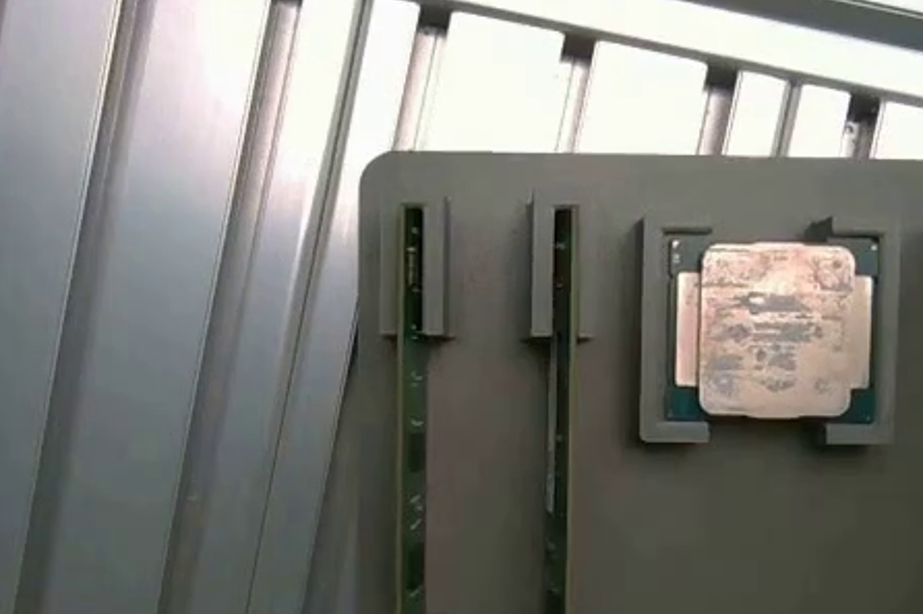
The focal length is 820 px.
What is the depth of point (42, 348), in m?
0.222
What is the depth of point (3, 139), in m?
0.220
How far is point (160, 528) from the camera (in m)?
0.224
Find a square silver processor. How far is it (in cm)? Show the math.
Pixel: (785, 307)
Edges: (785, 244), (785, 416)
Size in the image = 416 - 244 = 172 px
True size ~ 4.3 cm
Depth = focal length * true size / size in the image = 820 * 4.3 / 172 = 20.5 cm
